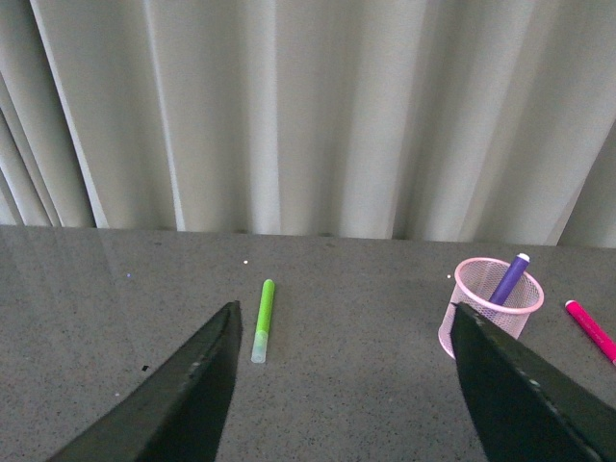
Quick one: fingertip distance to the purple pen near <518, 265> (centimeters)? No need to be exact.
about 39 centimetres
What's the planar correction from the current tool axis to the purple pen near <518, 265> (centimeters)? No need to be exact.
right: 22 centimetres and down: 17 centimetres
